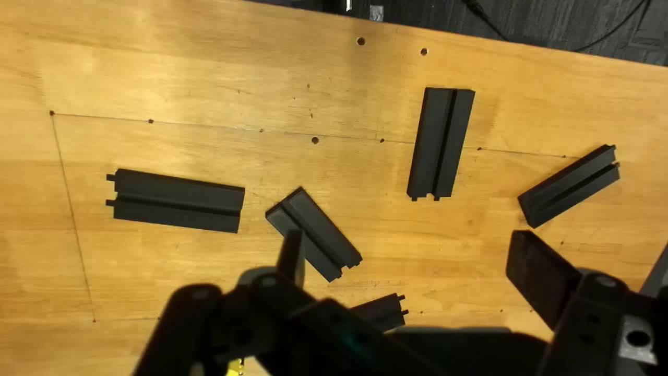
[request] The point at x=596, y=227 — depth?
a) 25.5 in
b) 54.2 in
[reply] a
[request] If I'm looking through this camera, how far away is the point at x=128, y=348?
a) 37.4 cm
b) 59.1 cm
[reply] b
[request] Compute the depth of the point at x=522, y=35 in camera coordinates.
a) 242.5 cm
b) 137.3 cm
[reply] b
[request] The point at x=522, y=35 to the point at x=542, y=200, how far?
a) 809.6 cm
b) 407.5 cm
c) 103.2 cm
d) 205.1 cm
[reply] c
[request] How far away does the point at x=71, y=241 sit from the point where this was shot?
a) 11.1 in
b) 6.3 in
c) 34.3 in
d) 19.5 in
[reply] d
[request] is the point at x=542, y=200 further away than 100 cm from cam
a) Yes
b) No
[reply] b
